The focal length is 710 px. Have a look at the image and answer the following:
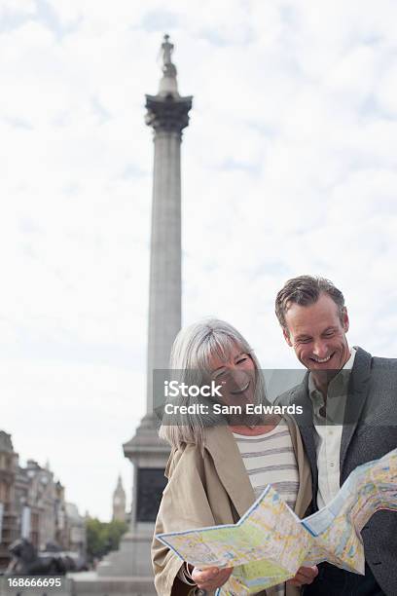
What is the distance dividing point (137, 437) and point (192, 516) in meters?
19.5

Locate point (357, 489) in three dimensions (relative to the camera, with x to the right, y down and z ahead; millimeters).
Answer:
(670, 805, 2973)

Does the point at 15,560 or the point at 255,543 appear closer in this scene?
the point at 255,543

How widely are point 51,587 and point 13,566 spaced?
7468 mm

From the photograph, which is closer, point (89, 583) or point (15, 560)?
point (89, 583)

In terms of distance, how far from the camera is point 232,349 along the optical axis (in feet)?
11.6

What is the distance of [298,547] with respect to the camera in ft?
9.39

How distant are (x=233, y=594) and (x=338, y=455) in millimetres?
879

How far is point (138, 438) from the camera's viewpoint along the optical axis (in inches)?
874

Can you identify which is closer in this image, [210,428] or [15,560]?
[210,428]

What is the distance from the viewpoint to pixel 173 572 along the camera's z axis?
127 inches

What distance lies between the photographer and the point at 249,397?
11.6ft

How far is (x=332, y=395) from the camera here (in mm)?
3793

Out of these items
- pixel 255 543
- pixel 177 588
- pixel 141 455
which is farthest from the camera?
pixel 141 455

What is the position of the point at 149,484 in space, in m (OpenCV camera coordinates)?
(-1.48, 5.61, 21.23)

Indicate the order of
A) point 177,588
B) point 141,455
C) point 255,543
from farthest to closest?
1. point 141,455
2. point 177,588
3. point 255,543

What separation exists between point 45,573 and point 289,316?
16959 mm

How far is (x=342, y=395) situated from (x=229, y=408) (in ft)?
2.19

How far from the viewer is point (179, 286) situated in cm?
2700

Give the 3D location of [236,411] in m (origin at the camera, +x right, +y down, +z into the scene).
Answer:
(0.19, 0.57, 3.54)

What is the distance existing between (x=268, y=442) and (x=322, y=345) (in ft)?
2.02

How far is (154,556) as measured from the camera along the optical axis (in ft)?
11.2

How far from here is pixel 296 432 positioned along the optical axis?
12.0 ft
